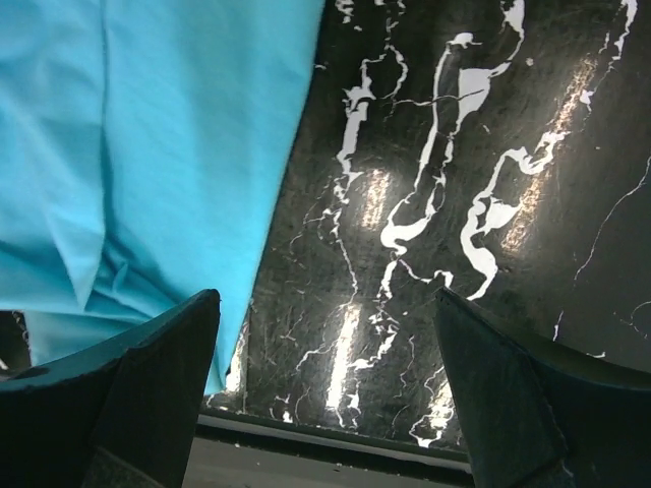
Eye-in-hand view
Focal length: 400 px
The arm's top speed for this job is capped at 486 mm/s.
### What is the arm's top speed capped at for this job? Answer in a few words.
486 mm/s

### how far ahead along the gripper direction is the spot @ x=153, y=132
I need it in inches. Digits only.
3.1

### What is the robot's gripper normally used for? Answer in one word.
Grasping

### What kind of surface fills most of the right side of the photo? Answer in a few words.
Shiny black with white marble-like veins

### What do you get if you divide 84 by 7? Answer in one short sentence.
Dividing 84 by 7 gives 12.

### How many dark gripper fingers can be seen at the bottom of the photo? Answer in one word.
Two

